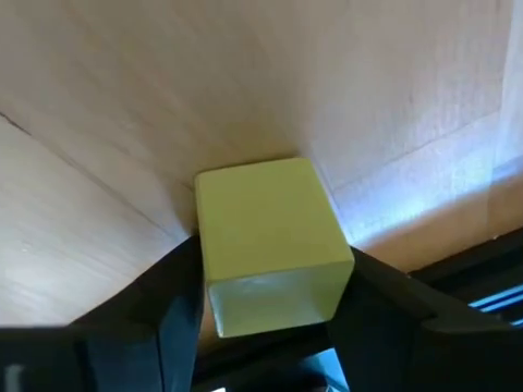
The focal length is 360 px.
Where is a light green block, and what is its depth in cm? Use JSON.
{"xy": [275, 248], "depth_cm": 7.4}
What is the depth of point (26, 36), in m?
0.057
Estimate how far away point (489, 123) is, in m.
0.090
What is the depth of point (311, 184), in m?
0.082
